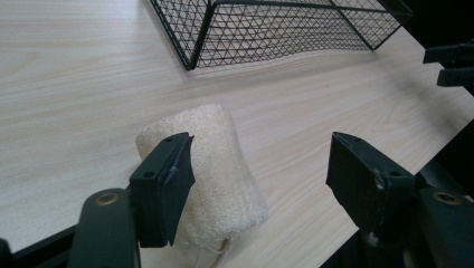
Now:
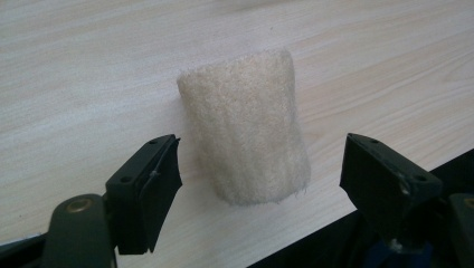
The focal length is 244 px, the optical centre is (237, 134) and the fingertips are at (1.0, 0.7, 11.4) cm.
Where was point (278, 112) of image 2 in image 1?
[226, 147]
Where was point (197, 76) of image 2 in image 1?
[155, 126]
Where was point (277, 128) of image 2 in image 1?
[228, 161]
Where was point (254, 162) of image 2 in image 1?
[211, 191]
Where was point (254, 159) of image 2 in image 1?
[211, 187]
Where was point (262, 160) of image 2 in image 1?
[218, 188]
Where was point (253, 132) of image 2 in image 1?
[207, 165]
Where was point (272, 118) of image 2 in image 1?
[222, 153]
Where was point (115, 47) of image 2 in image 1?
[76, 127]
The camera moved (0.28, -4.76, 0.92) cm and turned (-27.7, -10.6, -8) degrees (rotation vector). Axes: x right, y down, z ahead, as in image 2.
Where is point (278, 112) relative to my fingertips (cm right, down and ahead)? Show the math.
Same point in image 1: (226, 147)
Lens distortion: small
Without the rotation = (226, 147) rotated by (27.7, 10.6, 8) degrees = (280, 23)
Disparity in y = 23 - 112 = -89 px
Pixels from centre = 23 - 134 = -111 px
Depth = (focal length × move down - pixels from centre × move ahead) / disparity = (244 × (-4.76) - (-111) × 0.92) / (-89) = (-1161.44 - (-102.12)) / (-89) = -1059.32 / (-89) = 11.9 cm
Right of the camera = (x - centre x) × depth / focal length = (278 - 237) × 11.9 / 244 = 2.0 cm
Down from the camera = (y - centre y) × depth / focal length = (112 - 134) × 11.9 / 244 = -1.1 cm
From the fingertips = (right, down, depth) - fingertips = (2.0, -1.1, 11.9) - (1.0, 0.7, 11.4) = (1.0, -1.8, 0.5) cm
Is that point where the fingertips would close? maybe
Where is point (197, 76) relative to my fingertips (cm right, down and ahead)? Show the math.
Same point in image 1: (155, 126)
Lens distortion: small
Without the rotation = (155, 126) rotated by (27.7, 10.6, 8) degrees = (206, -11)
Disparity in y = -11 - 76 = -87 px
Pixels from centre = -11 - 134 = -145 px
Depth = (focal length × move down - pixels from centre × move ahead) / disparity = (244 × (-4.76) - (-145) × 0.92) / (-87) = (-1161.44 - (-133.4)) / (-87) = -1028.04 / (-87) = 11.8 cm
Right of the camera = (x - centre x) × depth / focal length = (197 - 237) × 11.8 / 244 = -1.9 cm
Down from the camera = (y - centre y) × depth / focal length = (76 - 134) × 11.8 / 244 = -2.8 cm
From the fingertips = (right, down, depth) - fingertips = (-1.9, -2.8, 11.8) - (1.0, 0.7, 11.4) = (-2.9, -3.5, 0.4) cm
Is that point where the fingertips would close? no
